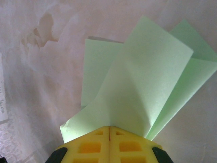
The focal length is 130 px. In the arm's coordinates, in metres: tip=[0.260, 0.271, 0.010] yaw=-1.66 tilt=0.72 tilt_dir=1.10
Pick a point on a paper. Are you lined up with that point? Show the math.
Paper: at (142, 85)
Spot straight below the gripper: (111, 132)
Error right in the picture ≈ 0.024 m
Error up in the picture ≈ 0.038 m
Picture right, in the arm's axes = (cos(yaw), sin(yaw)) = (cos(-1.66), sin(-1.66)) = (-0.089, -0.996)
Picture up, in the arm's axes = (-sin(yaw), cos(yaw)) = (0.996, -0.089)
Move = error right · picture right + error up · picture up = 0.024 · (-0.089, -0.996) + 0.038 · (0.996, -0.089) = (0.036, -0.027) m
Target = tip + move = (0.260, 0.271) + (0.036, -0.027) = (0.296, 0.244) m
Distance to move = √(0.036² + (-0.027)²) = 0.045 m
Lined up (within 0.02 m)? 0.045 ≥ 0.02, so no
